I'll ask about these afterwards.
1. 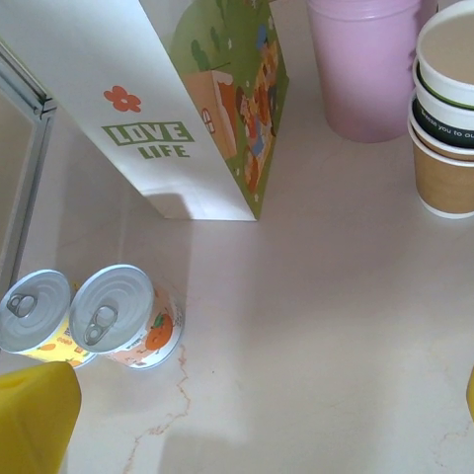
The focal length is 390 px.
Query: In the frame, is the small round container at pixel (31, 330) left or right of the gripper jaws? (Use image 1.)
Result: left
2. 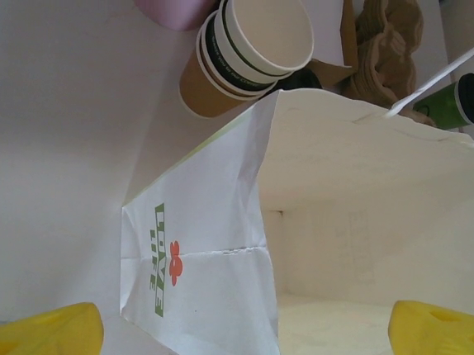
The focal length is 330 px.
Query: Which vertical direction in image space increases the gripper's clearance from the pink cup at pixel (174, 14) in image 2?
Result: down
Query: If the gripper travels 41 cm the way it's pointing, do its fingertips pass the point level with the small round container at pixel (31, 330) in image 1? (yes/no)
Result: yes
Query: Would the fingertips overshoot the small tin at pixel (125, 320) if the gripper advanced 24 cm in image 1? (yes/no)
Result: yes
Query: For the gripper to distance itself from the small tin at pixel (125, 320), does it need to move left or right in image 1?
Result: right
